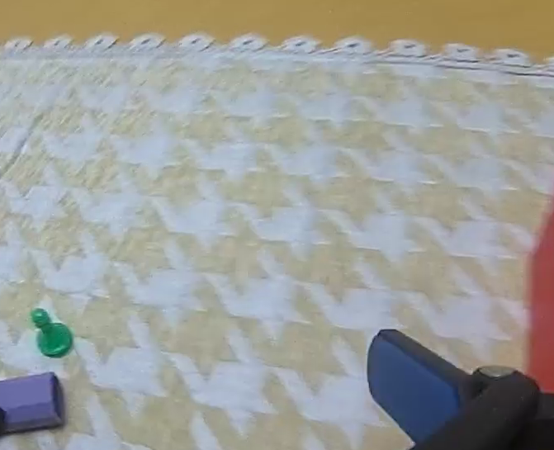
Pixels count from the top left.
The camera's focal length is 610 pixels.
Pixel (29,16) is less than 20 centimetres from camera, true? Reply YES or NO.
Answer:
NO
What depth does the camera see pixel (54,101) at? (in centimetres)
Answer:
The depth is 36.1 centimetres.
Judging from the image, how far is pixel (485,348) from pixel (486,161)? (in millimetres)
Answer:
It comes to 109 millimetres.
